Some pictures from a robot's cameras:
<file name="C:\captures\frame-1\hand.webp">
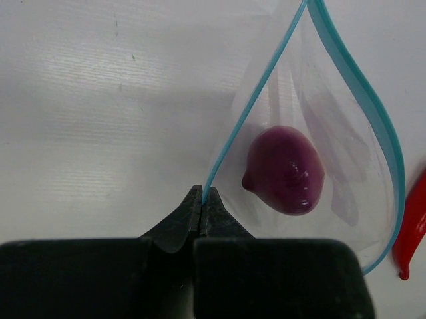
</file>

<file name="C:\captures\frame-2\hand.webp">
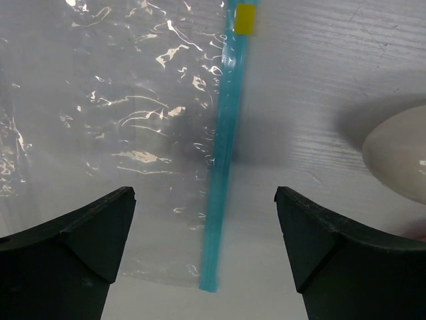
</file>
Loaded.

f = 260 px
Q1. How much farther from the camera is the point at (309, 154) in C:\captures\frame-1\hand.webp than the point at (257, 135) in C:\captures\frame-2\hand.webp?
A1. 28 millimetres.

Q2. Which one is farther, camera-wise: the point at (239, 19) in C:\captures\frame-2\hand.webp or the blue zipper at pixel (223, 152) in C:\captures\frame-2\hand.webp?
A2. The blue zipper at pixel (223, 152) in C:\captures\frame-2\hand.webp.

